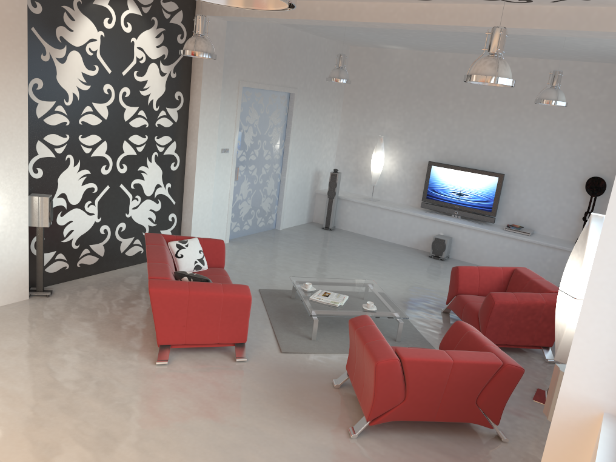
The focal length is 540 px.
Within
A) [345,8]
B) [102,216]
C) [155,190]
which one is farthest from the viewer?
[155,190]

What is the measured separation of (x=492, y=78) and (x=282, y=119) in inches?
230

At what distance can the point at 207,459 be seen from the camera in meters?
3.65

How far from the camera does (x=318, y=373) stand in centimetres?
497

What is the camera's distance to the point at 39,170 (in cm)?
573

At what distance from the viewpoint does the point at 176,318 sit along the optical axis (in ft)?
15.7

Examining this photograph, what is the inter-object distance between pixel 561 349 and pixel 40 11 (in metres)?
5.93

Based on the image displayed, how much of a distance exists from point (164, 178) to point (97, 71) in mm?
1679

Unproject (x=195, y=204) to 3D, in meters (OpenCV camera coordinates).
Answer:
(-1.59, -0.37, 7.61)

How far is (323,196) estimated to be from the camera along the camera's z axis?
35.2 feet

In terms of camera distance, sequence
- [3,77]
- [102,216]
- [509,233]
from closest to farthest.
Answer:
1. [3,77]
2. [102,216]
3. [509,233]

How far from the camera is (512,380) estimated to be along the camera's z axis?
402cm

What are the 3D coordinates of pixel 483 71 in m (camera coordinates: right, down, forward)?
(1.29, -1.18, 3.96)

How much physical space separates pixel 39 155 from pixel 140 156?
4.48 feet

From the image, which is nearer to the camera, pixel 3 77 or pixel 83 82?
pixel 3 77

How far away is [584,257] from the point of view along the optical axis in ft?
15.0

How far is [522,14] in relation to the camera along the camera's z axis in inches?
196

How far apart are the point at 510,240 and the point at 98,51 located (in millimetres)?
6754

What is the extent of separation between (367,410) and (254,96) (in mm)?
5893

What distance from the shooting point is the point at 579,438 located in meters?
2.58

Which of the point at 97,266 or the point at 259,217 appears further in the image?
the point at 259,217

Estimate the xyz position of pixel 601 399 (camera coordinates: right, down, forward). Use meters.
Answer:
(1.37, 0.79, 2.50)

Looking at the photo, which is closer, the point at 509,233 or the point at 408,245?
the point at 509,233
